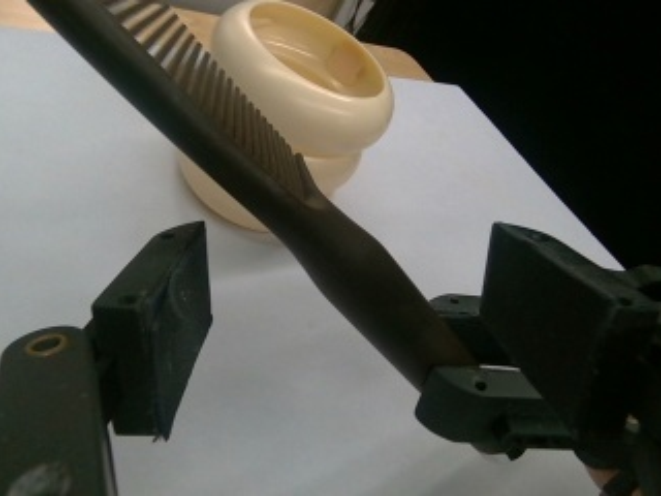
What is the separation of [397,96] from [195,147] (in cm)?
45.2

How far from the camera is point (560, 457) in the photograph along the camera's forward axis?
0.924 feet

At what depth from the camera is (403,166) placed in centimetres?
40.8

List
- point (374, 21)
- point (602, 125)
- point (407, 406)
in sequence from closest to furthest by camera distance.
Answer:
point (407, 406)
point (602, 125)
point (374, 21)

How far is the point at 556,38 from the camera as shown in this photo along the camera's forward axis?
44.98 inches

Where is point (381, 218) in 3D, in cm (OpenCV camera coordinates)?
(3.8, -2.3, 34.5)

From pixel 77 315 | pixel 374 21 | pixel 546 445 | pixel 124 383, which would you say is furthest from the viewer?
pixel 374 21

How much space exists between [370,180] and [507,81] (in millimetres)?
1070

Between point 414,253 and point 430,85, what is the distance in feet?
0.985

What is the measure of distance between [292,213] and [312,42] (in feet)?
0.708

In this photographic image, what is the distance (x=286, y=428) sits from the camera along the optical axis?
0.207m

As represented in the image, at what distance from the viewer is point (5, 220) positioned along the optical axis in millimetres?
199

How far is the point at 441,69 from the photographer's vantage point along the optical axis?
55.89 inches

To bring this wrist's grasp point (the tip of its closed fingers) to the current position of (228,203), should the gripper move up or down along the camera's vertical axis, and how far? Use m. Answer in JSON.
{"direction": "up", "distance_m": 0.027}

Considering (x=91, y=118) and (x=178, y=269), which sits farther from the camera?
(x=91, y=118)

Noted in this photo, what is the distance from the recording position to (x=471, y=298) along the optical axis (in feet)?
0.487

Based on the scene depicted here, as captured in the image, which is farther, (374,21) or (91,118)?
(374,21)

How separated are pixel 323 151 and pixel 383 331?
0.133 metres

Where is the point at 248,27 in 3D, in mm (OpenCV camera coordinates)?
(-39, -104, 210)

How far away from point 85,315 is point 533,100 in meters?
1.266

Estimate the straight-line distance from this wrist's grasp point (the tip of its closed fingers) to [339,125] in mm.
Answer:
117

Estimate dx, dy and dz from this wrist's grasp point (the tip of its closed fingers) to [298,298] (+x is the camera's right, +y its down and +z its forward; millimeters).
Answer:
(-21, 27, 145)

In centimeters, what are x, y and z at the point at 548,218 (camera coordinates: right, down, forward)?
(22.7, -3.1, 48.2)

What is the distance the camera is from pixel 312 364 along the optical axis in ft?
0.772

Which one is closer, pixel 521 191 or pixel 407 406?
pixel 407 406

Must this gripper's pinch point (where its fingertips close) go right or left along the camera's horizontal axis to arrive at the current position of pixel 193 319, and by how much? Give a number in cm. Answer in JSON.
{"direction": "left", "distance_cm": 3.0}

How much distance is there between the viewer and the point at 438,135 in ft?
1.576
